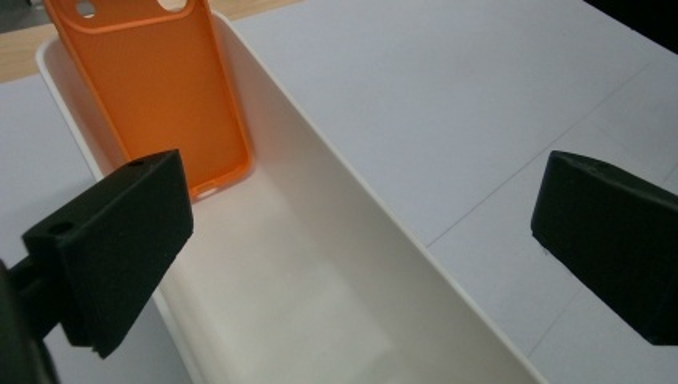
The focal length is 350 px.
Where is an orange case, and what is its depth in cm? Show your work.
Location: (143, 48)
Endpoints: (99, 106), (220, 60)
Size in the image = sqrt((220 - 99)^2 + (106 - 60)^2) = 129 px
Real size ≈ 7.3 cm
Distance from the camera = focal length * real size / size in the image = 350 * 7.3 / 129 = 19.8 cm
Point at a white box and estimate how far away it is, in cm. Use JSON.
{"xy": [307, 298], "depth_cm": 21.5}
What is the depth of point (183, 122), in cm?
22.0
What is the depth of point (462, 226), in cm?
26.5
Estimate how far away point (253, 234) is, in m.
0.232
